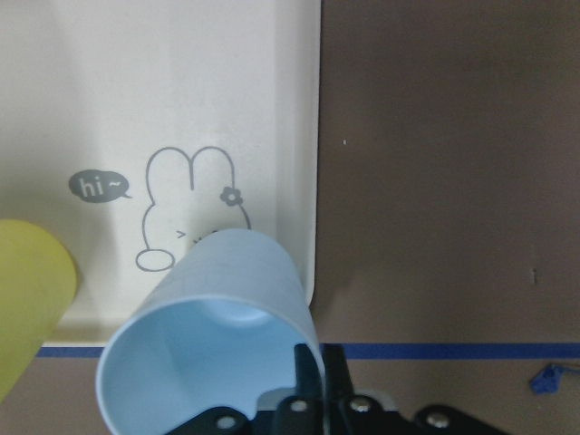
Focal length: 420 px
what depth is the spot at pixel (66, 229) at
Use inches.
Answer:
The spot at pixel (66, 229) sits about 8.1 in away.
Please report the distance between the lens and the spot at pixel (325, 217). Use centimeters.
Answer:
Around 21.0 cm.
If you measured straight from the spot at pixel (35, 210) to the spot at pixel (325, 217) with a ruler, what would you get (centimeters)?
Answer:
approx 14.1 cm
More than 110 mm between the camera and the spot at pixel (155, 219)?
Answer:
Yes
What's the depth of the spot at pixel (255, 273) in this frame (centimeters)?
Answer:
15.3 cm from the camera.
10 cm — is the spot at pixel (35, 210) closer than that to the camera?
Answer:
No
